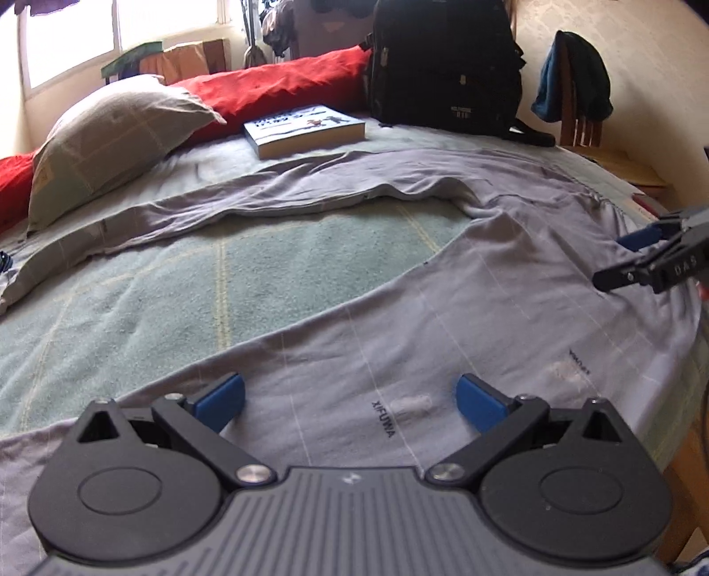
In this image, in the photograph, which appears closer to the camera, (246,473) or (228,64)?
(246,473)

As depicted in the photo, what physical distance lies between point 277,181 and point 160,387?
0.881 ft

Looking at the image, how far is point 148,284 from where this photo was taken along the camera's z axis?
22.5 centimetres

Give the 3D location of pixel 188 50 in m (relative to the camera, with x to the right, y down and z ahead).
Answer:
(-0.825, -1.257, 1.164)

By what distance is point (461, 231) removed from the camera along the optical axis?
0.24 metres

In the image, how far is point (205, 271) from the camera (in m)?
0.23

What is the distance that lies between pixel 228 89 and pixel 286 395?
2.818ft

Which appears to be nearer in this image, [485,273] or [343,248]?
[485,273]

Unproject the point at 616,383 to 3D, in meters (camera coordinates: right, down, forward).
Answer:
(0.151, 0.048, 0.139)

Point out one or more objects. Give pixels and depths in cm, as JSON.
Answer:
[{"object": "bed", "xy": [177, 284], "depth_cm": 22.0}]

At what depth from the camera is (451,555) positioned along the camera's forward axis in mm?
38

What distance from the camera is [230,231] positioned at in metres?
0.27

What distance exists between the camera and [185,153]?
0.56 metres

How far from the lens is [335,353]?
0.545 feet

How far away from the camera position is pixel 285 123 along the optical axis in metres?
0.56

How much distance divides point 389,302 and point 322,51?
71.60 inches

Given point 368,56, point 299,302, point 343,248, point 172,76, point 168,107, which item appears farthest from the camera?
point 172,76

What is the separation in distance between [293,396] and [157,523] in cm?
10.6
